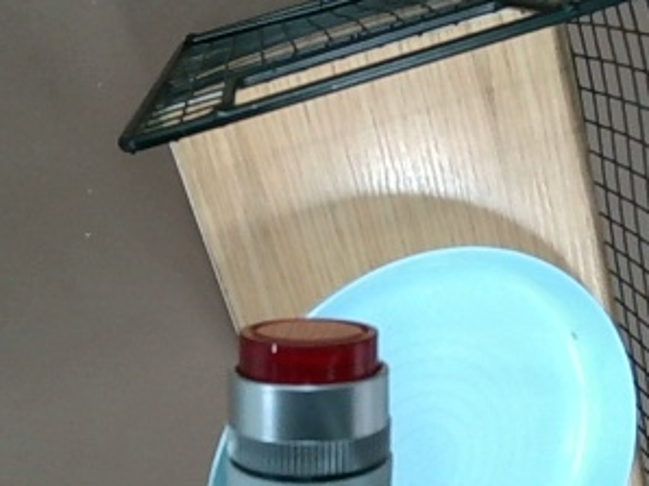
- deeper of point (62, 151) and point (251, 168): point (62, 151)
- point (127, 450) depth from viewpoint (centimeters): 52.9
- the plate at pixel (504, 417) range from camera (centimeters): 35.7
